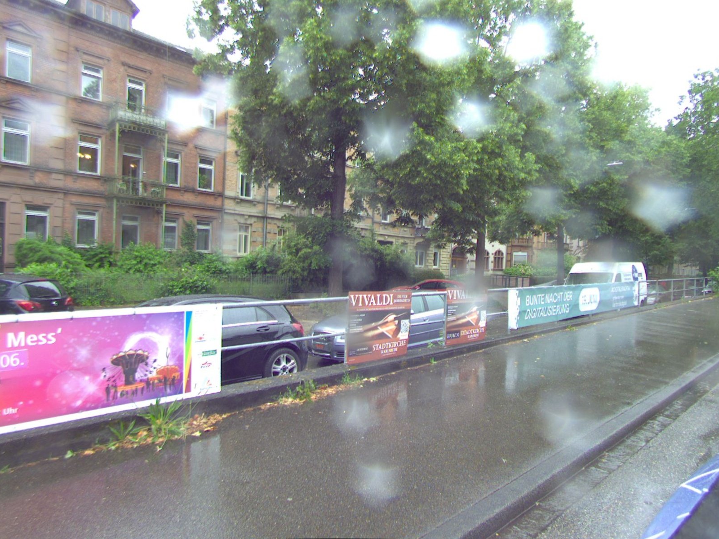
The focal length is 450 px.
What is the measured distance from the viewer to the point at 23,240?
54.9 feet

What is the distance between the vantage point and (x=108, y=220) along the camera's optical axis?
22502 mm

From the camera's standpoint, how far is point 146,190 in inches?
891

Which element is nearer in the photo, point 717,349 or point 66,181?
point 717,349

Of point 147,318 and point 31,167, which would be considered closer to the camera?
point 147,318

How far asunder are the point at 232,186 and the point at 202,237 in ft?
11.7

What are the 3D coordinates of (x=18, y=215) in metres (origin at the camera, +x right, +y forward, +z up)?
(-15.65, 19.70, 2.38)

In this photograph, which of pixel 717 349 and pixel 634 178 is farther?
pixel 634 178

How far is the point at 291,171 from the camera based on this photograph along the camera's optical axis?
19.8 m

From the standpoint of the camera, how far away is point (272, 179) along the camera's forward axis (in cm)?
1643

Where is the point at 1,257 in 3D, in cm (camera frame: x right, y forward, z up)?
(-1628, 1947, 54)

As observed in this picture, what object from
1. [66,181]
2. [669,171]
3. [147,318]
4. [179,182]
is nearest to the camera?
[147,318]

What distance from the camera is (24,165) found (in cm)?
1965

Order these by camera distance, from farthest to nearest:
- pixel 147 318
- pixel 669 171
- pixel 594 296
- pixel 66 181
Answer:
pixel 669 171
pixel 66 181
pixel 594 296
pixel 147 318

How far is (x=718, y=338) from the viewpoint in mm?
8826

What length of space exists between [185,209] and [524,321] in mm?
21836

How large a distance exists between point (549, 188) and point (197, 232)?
19.5 meters

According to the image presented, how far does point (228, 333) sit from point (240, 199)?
75.8 ft

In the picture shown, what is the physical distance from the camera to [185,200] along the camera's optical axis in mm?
25373

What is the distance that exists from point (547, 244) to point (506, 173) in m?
49.5

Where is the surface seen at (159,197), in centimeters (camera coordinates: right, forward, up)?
(-1085, 2357, 374)

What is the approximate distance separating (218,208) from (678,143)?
29.0m

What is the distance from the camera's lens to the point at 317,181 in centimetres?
1584
